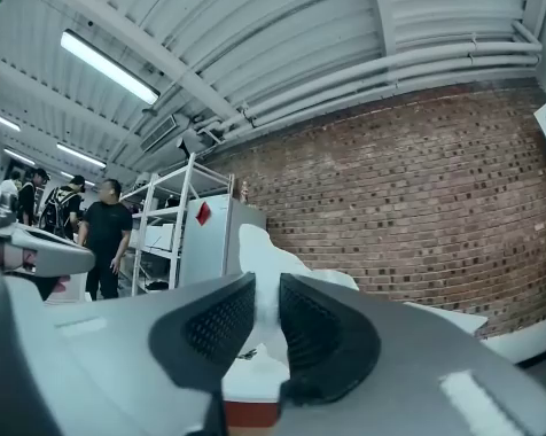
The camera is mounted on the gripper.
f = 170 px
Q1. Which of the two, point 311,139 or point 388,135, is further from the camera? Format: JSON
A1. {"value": "point 311,139"}

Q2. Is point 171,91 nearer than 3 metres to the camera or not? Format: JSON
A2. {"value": true}

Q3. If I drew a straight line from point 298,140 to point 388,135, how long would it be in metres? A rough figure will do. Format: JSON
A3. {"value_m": 0.9}

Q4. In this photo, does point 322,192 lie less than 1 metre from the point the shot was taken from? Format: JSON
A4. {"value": false}

